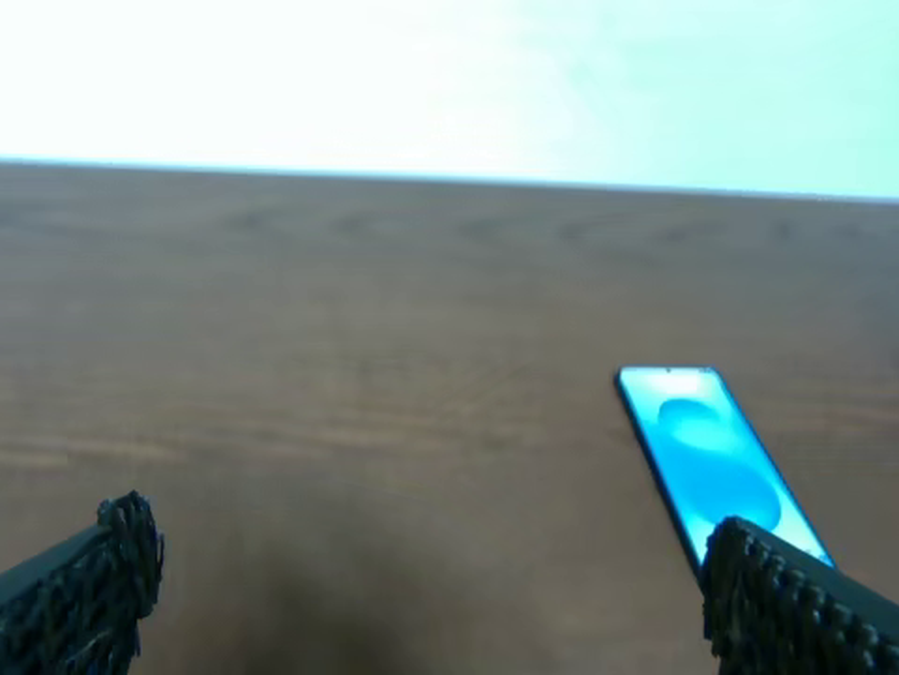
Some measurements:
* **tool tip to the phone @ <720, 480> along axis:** 20.6 cm.
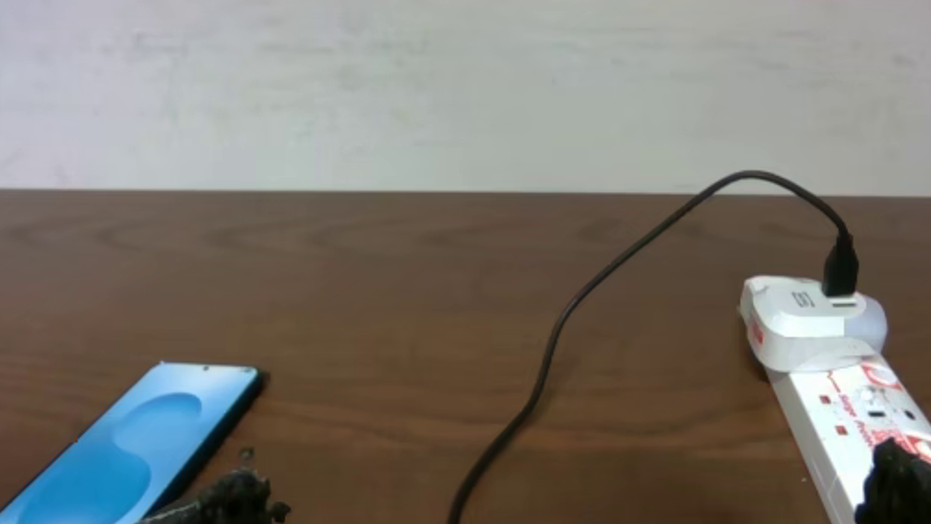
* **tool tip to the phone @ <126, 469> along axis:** 16.1 cm.
